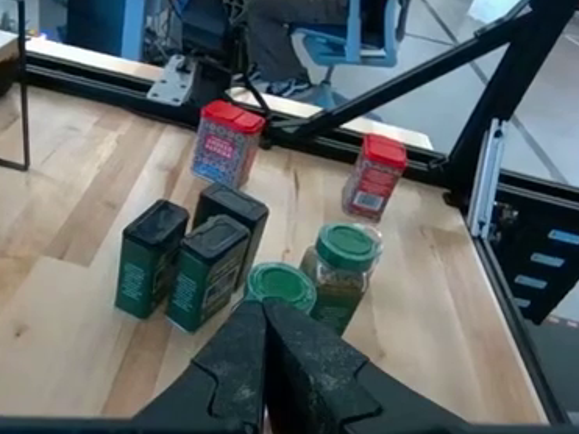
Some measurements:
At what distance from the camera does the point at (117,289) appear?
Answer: 391 mm
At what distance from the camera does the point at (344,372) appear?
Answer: 72 mm
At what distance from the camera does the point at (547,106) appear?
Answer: 3915 mm
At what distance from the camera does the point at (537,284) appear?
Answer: 810 mm
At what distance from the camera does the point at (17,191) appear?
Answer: 485 mm
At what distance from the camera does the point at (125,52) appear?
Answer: 2301 mm
